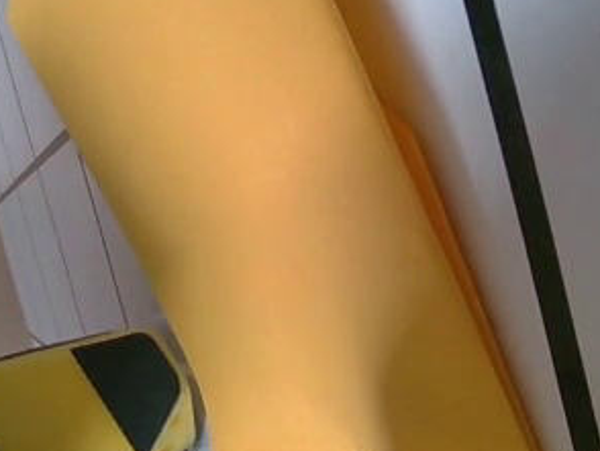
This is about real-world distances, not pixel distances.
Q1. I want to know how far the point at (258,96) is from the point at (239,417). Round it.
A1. 7 centimetres.

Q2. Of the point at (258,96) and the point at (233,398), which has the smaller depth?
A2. The point at (258,96).

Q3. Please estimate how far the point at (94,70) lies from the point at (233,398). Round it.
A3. 6 centimetres.

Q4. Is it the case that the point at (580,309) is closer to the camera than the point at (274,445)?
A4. Yes.

